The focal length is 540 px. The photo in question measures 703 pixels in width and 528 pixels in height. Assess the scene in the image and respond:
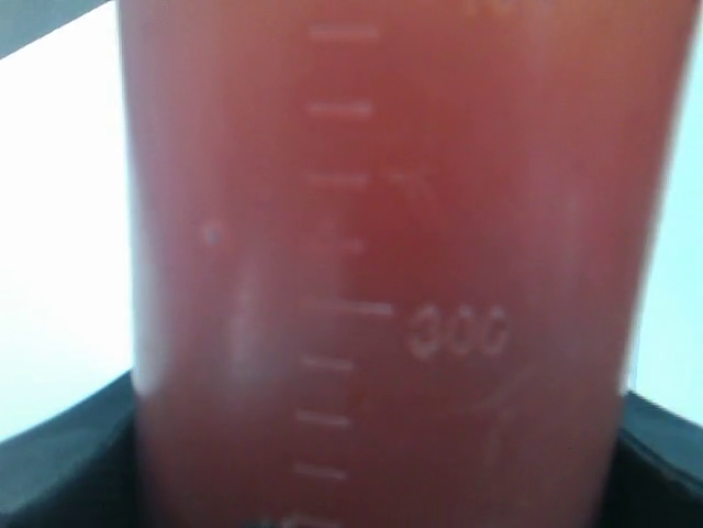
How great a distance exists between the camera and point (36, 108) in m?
0.464

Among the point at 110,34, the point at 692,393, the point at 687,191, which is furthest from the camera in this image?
the point at 110,34

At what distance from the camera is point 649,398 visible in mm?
342

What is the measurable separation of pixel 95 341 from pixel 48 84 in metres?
0.247

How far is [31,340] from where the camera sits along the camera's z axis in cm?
37.3

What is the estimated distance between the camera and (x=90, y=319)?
1.239 ft

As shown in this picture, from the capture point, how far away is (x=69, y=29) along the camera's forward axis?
0.506 metres

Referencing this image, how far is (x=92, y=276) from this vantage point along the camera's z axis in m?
0.392

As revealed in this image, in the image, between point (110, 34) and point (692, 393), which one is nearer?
point (692, 393)

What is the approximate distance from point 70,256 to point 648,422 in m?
0.405

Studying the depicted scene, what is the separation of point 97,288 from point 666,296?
0.395 meters

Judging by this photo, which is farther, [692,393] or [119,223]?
[119,223]

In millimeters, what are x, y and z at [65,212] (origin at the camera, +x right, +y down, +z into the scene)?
(-217, -21, 417)

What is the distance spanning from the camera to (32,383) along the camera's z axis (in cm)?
36.0

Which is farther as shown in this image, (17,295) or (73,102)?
(73,102)

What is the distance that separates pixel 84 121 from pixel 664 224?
1.515ft

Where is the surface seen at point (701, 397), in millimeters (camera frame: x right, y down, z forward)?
(220, 98, 341)

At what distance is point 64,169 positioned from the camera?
435 millimetres

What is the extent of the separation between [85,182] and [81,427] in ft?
1.299

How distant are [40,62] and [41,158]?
109 mm

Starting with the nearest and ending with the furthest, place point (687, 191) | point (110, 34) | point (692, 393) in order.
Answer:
1. point (692, 393)
2. point (687, 191)
3. point (110, 34)

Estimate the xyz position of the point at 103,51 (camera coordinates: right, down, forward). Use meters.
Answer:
(-0.221, -0.170, 0.491)

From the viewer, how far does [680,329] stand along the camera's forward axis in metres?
0.361
